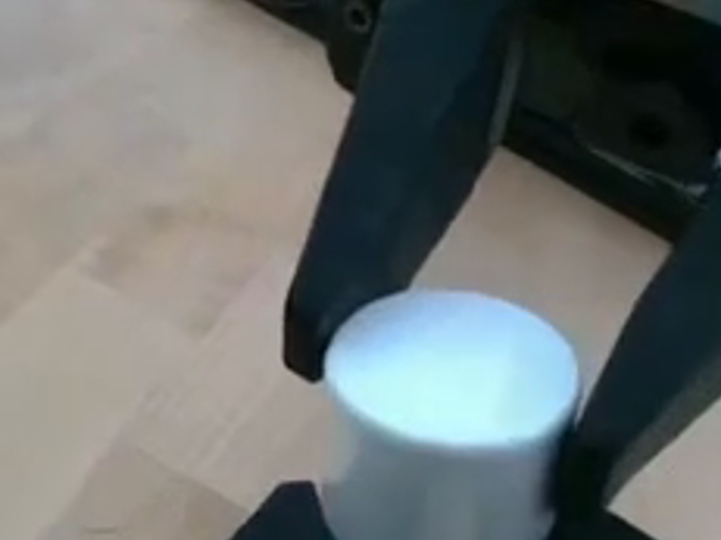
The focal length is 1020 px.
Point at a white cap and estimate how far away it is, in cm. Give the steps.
Location: (447, 363)
Endpoints: (349, 445), (555, 450)
Apparent size = √((555 − 349)² + (450 − 445)²) = 206 px
Real size ≈ 1.7 cm
Depth = focal length × real size / apparent size = 1020 × 1.7 / 206 = 8.4 cm
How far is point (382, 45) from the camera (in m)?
0.104
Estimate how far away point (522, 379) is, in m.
0.089
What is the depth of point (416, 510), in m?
0.088
